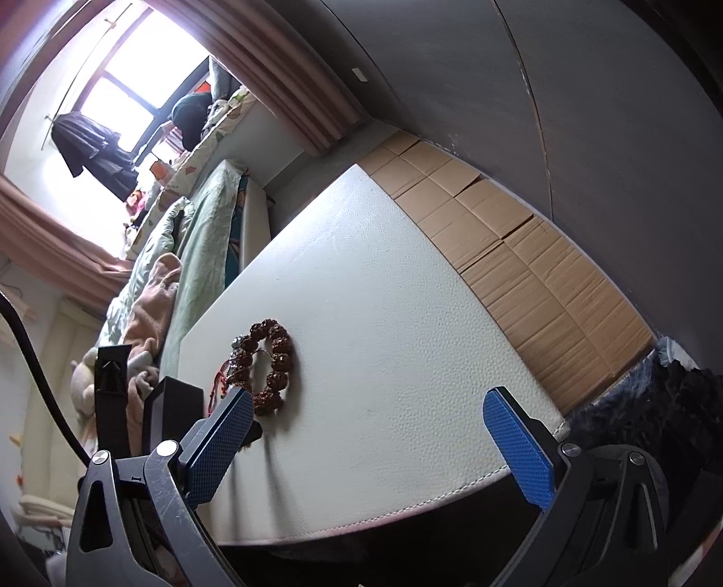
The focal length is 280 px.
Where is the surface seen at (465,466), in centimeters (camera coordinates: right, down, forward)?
(5.3, 8.2, 12.4)

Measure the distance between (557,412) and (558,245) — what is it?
2.038 feet

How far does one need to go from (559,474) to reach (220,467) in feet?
0.36

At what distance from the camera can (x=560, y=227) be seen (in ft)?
1.83

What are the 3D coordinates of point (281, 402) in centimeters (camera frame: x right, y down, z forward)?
(-7.4, 8.1, 22.7)

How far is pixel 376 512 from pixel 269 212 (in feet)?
5.57

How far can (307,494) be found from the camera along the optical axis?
171 mm

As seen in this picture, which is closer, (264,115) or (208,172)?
(264,115)

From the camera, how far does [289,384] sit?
0.23m

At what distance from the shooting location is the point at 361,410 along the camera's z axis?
0.588ft

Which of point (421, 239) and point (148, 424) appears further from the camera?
point (148, 424)

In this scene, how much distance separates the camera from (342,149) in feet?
4.77

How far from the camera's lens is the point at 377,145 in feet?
4.11

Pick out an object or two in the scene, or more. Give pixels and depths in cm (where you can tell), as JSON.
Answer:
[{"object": "bright window", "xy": [112, 95]}, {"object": "bed", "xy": [198, 235], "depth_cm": 75.7}]

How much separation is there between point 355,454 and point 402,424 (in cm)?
4.0

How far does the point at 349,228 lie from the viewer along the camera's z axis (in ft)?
0.90

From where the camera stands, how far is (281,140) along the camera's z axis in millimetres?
1455

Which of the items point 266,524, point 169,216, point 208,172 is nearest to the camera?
point 266,524
